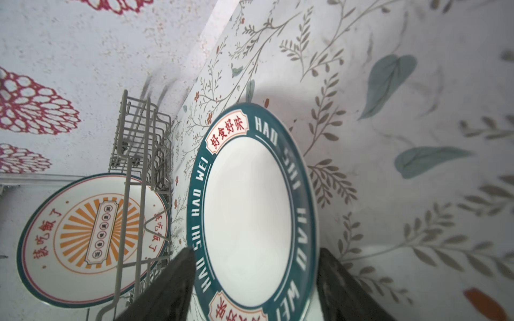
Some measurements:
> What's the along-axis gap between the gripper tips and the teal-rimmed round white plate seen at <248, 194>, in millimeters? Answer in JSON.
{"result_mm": 65}
